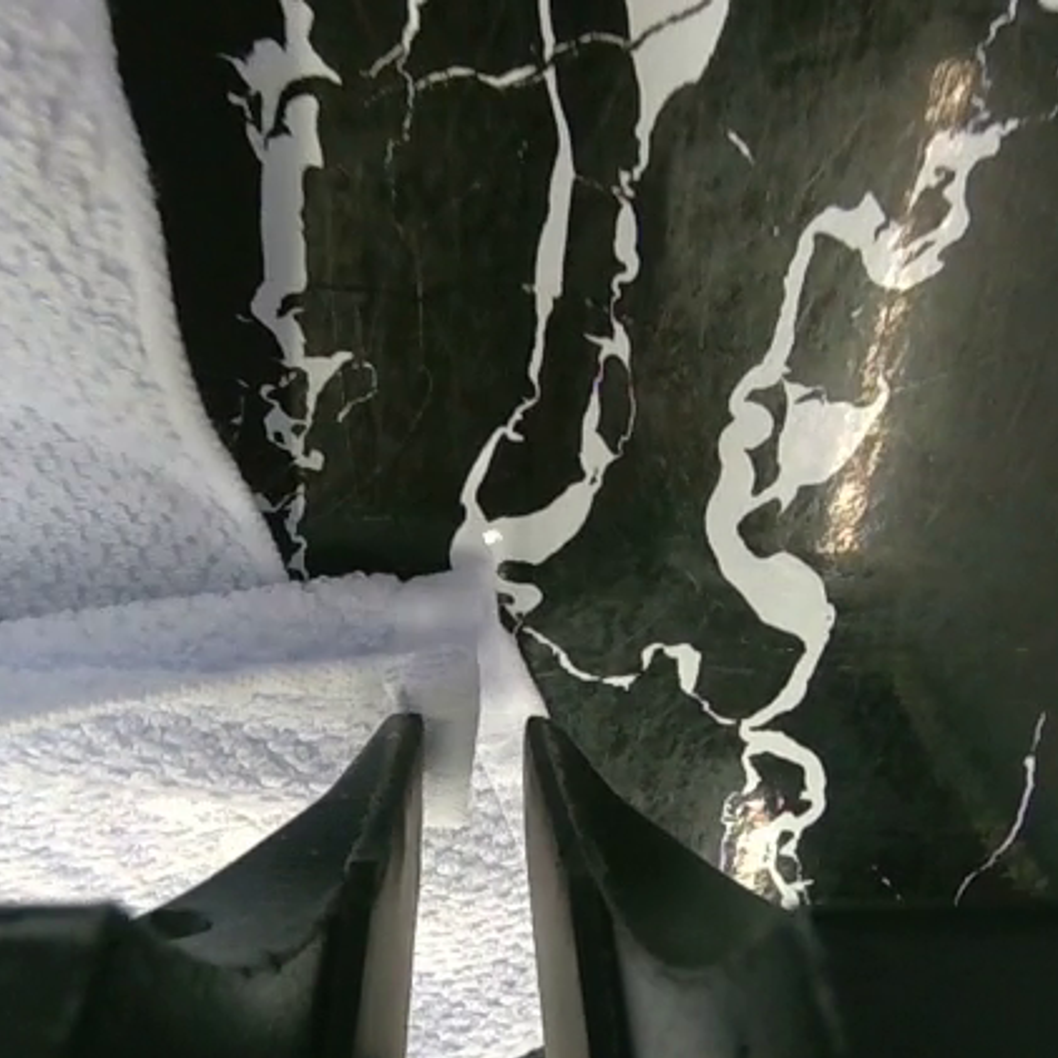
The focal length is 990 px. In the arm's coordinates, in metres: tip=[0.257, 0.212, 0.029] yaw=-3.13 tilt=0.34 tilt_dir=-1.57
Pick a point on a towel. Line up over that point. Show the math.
Towel: at (1, 652)
Going straight down, the gripper lands at: (471, 688)
Error right in the picture ≈ -0.074 m
Error up in the picture ≈ 0.009 m
Picture right, in the arm's axes = (cos(yaw), sin(yaw)) = (cos(-3.13), sin(-3.13)) = (-1.000, -0.012)
Picture up, in the arm's axes = (-sin(yaw), cos(yaw)) = (0.012, -1.000)
Move = error right × picture right + error up × picture up = -0.074 × (-1.000, -0.012) + 0.009 × (0.012, -1.000) = (0.074, -0.008) m
Target = tip + move = (0.257, 0.212) + (0.074, -0.008) = (0.331, 0.204) m
Length of the move = √(0.074² + (-0.008)²) = 0.074 m
Lined up before the move (within 0.02 m)? 0.074 ≥ 0.02, so no
